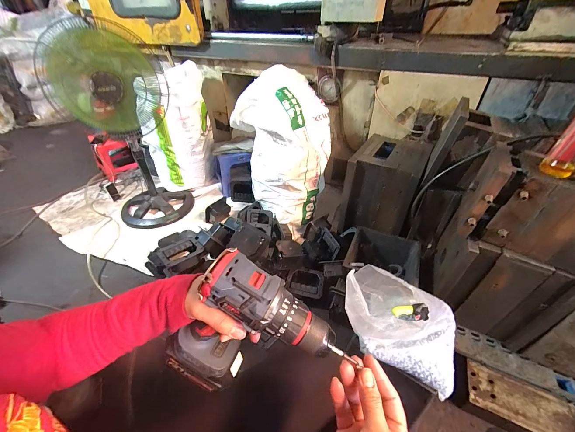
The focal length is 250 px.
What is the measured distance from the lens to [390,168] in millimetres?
986

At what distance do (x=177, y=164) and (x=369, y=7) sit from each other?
1269 mm

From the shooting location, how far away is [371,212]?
44.41 inches

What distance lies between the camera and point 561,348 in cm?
71.2

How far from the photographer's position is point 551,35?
37.03 inches

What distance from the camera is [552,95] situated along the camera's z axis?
929 millimetres

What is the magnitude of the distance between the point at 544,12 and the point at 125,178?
2395mm

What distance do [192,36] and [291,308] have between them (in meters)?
1.898

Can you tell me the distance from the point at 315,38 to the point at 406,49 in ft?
1.393

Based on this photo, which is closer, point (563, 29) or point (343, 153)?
point (563, 29)

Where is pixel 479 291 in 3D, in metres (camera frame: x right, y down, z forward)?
(0.588, 0.233, 0.775)

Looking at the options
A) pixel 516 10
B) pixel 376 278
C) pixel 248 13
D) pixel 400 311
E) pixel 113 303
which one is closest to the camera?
pixel 113 303

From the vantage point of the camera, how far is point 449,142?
2.710 ft

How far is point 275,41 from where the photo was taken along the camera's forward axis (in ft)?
4.301

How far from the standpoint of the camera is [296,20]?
215.2cm

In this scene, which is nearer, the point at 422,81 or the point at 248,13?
the point at 422,81

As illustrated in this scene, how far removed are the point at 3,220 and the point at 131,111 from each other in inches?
46.32

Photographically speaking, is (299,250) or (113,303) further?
(299,250)

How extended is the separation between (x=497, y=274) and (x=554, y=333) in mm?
220

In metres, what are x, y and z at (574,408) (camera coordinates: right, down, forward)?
(0.781, 0.524, 0.687)

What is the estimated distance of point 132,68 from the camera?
71.56 inches

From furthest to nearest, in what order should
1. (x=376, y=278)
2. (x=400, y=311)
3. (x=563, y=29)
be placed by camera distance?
1. (x=563, y=29)
2. (x=376, y=278)
3. (x=400, y=311)

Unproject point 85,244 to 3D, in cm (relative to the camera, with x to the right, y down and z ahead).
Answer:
(-104.2, 14.8, 130.2)
